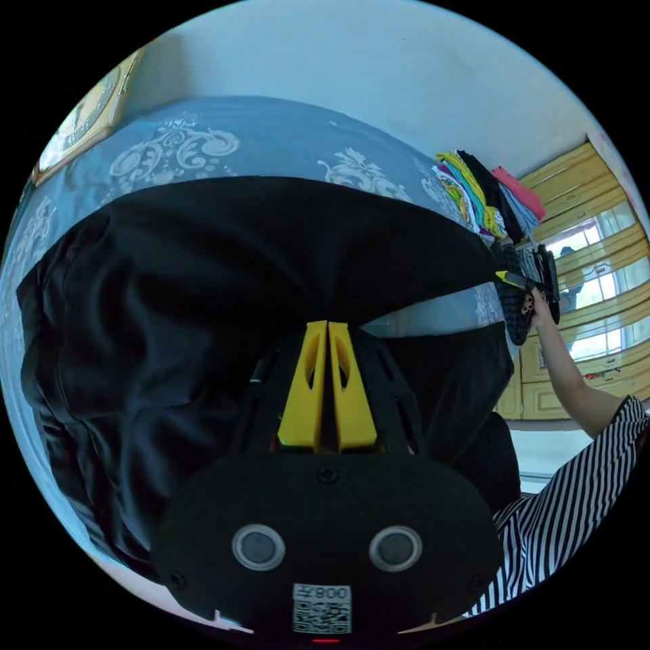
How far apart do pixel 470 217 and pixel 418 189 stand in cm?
39.2

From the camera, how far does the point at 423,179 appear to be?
61.5cm

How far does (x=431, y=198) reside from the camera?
0.590 m

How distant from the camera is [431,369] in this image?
35.0 cm

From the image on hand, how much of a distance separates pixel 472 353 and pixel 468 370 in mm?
59

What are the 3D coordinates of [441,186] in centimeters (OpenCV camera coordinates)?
(56.6, -73.3, 70.0)

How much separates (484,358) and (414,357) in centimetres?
33.2

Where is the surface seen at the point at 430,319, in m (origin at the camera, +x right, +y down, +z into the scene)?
(0.232, -0.025, 0.401)

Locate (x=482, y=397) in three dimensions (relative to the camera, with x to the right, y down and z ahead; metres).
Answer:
(0.431, 0.189, 0.416)

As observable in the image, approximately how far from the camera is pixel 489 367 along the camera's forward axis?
0.464 meters

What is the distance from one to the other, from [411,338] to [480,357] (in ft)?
0.985

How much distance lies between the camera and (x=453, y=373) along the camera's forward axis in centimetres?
37.9

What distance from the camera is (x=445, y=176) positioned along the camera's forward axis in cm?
68.2

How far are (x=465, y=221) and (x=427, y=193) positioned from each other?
1.060ft

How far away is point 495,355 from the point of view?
0.492m

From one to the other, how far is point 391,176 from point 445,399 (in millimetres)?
670

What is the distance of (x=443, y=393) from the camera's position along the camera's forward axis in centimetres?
35.3

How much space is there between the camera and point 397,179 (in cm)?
49.6
